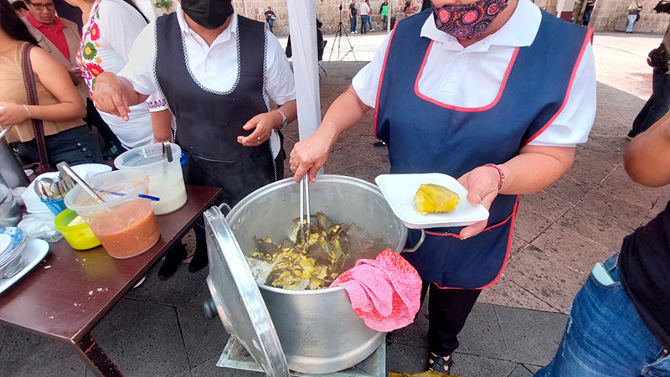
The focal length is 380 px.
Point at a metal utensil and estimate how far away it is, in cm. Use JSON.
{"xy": [305, 209], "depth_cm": 106.1}
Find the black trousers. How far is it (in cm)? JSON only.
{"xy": [447, 316], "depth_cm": 120.7}
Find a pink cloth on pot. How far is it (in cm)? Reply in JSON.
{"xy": [383, 291], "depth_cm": 73.6}
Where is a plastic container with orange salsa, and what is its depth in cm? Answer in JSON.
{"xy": [118, 212], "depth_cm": 92.4}
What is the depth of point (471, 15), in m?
0.783
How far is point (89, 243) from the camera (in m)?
0.995
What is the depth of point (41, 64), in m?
1.388
